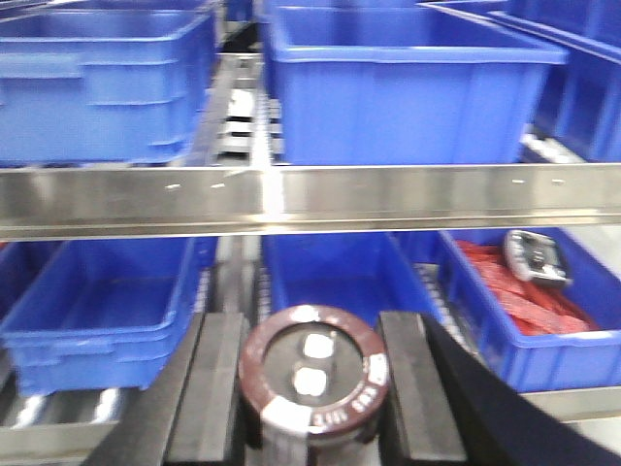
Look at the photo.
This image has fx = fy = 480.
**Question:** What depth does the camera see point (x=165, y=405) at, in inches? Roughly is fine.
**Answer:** 3

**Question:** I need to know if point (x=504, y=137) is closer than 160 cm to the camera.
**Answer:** yes

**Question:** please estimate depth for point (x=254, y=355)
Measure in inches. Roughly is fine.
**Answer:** 4

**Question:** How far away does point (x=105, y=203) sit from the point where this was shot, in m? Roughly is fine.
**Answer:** 0.61

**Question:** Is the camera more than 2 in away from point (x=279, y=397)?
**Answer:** yes

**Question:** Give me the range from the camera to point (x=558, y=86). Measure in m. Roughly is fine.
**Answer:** 0.82

